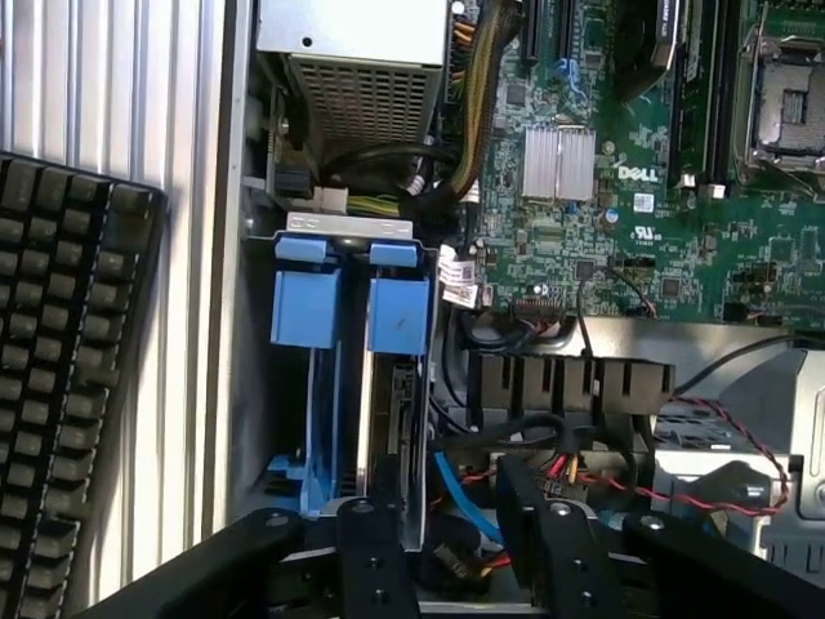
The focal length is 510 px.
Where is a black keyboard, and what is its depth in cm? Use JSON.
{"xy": [65, 388], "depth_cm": 30.1}
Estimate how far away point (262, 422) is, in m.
0.23
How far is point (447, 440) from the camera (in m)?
0.23
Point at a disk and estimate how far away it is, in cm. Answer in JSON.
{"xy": [389, 413], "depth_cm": 19.0}
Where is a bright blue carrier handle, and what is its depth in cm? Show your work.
Pixel: (397, 314)
Edges: (396, 354), (400, 280)
Size in pixels = sqrt((400 - 396)**2 + (354 - 280)**2) = 74 px
Actual size ~ 2.6 cm
Distance from the camera = focal length * actual size / size in pixels = 510 * 2.6 / 74 = 17.9 cm
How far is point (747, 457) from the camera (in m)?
0.25
